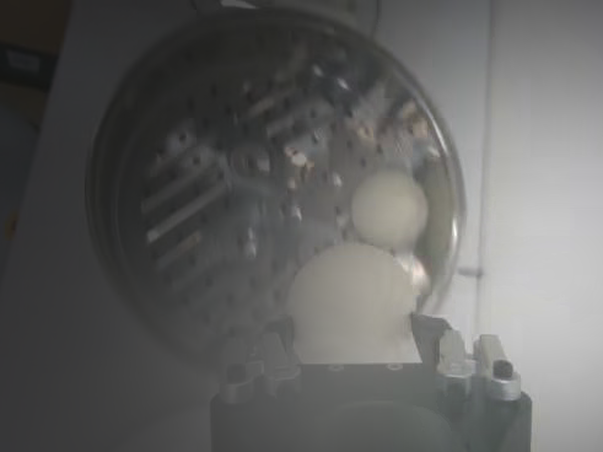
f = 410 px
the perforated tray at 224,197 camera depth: 36.7 centimeters
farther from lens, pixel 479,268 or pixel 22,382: Pixel 479,268
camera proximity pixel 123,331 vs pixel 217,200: Pixel 217,200
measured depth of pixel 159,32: 53.2 centimeters
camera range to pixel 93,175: 28.1 centimeters
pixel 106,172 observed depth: 30.0 centimeters
